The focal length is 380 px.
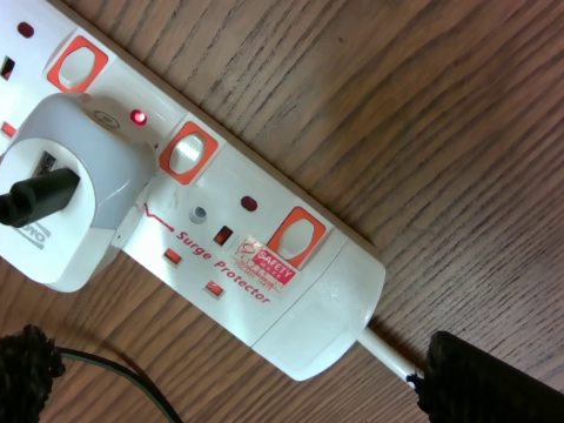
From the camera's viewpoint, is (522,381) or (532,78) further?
(532,78)

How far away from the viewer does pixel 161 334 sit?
201 millimetres

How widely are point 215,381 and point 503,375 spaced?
16.5 cm

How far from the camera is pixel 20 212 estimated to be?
0.329ft

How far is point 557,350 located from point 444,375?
12.9 cm

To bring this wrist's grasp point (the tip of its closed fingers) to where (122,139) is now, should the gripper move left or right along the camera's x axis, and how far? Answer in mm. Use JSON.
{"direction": "left", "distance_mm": 43}

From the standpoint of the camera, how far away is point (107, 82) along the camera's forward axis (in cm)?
14.0

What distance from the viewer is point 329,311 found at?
15.9 centimetres

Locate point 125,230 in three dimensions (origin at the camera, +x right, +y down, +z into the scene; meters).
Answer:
(-0.062, 0.008, 0.145)

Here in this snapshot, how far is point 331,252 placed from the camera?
0.505ft

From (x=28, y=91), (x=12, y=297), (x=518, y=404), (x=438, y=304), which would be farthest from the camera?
(x=12, y=297)

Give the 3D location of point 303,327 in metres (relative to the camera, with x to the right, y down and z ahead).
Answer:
(0.009, 0.049, 0.162)

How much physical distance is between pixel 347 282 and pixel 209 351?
9.2cm

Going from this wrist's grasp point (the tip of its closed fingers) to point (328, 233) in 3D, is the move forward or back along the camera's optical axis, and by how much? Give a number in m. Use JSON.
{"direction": "forward", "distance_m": 0.060}

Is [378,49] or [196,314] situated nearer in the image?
[378,49]

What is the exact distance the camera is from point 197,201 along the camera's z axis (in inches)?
5.86

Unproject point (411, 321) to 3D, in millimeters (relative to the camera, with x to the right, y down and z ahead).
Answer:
(60, 52, 186)

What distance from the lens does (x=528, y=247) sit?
0.171 m

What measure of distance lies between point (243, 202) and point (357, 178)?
2.04 inches

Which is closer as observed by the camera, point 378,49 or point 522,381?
point 522,381

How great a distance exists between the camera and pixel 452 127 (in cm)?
15.9

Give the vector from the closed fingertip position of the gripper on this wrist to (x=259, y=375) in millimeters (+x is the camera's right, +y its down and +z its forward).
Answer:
(-2, 53, 108)

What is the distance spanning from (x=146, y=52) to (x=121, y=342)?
153 mm

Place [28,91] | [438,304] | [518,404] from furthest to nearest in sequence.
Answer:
[438,304] → [28,91] → [518,404]

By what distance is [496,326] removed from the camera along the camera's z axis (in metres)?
0.183

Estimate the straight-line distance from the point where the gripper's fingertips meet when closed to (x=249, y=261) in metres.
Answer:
0.063
